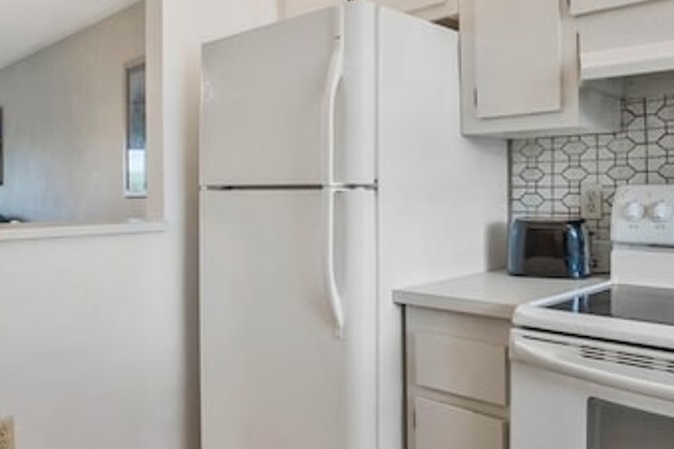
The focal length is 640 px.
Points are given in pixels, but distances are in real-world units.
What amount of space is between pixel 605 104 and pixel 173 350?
161 centimetres

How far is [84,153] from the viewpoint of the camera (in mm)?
4246

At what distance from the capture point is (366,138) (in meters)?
1.62

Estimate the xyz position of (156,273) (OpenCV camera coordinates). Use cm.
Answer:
(-62, 17, 221)

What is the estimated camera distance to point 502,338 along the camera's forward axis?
1.50 metres

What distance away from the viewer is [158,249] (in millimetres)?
2216

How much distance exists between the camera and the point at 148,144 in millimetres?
2276

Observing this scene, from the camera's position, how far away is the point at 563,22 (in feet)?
5.63

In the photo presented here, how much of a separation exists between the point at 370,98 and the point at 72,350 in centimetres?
122

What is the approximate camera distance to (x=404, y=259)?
5.66 feet

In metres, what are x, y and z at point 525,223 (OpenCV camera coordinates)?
(0.56, 0.00, 1.91)

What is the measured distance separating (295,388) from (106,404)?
2.37 ft

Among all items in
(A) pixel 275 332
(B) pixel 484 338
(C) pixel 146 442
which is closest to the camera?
(B) pixel 484 338

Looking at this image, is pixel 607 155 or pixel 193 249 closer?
pixel 607 155

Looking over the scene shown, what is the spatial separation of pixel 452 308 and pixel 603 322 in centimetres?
40

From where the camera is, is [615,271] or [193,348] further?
[193,348]

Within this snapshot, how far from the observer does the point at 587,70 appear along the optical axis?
5.29ft

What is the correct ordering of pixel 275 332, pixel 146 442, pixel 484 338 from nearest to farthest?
1. pixel 484 338
2. pixel 275 332
3. pixel 146 442

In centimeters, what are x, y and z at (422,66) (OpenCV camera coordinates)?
(24, -44, 178)

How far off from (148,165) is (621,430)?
1.71 metres

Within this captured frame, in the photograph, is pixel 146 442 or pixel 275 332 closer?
pixel 275 332

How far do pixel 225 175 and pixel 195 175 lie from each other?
0.38m

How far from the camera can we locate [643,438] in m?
1.20
